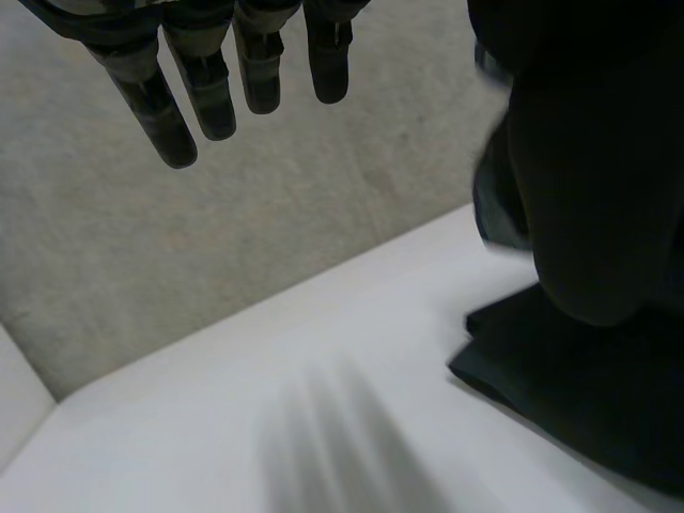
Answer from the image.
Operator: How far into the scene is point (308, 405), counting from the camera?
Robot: ~39.9 centimetres.
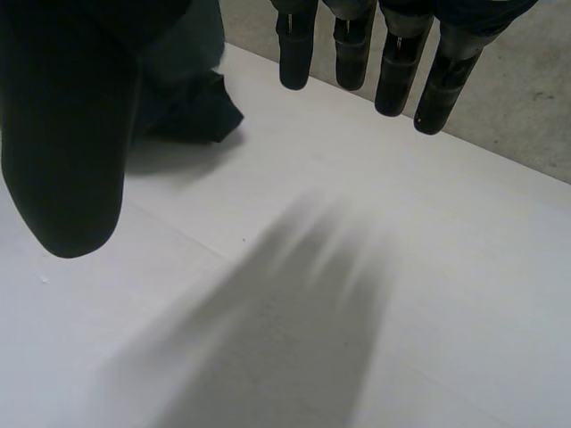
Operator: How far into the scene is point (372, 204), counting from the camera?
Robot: ~46.0 centimetres.
